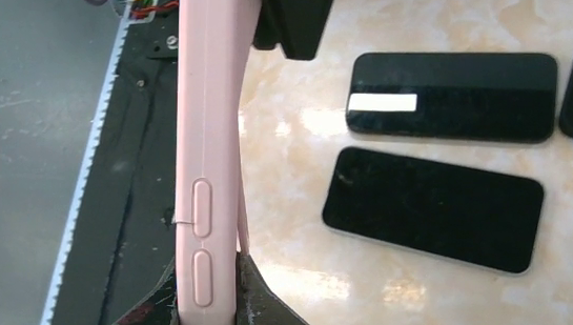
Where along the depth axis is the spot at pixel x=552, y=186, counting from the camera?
Looks like 34.0cm.
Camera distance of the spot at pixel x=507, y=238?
Roughly 32.8cm.
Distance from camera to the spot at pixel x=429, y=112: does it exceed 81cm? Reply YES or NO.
NO
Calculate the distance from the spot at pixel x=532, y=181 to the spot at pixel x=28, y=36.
~55.3cm
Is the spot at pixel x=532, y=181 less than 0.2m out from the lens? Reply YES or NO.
NO
